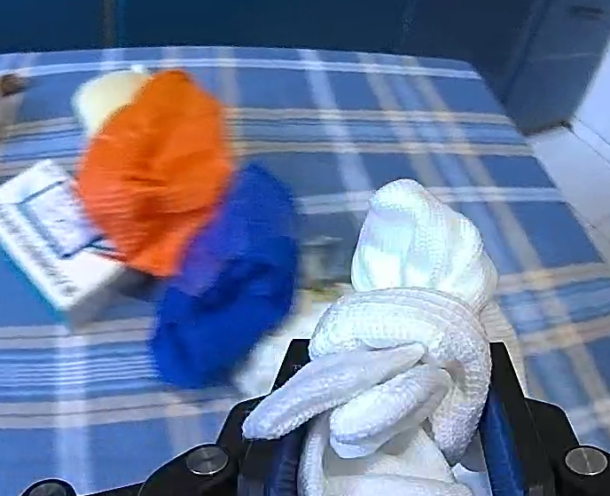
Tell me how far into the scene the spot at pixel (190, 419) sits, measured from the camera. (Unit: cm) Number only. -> 21.2
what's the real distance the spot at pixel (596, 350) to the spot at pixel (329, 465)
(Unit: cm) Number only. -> 22.4
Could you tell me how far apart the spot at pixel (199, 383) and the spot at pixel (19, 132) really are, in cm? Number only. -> 21.4
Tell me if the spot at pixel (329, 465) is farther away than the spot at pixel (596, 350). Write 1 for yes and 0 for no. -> 0
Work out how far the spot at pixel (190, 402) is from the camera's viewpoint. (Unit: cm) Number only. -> 21.7
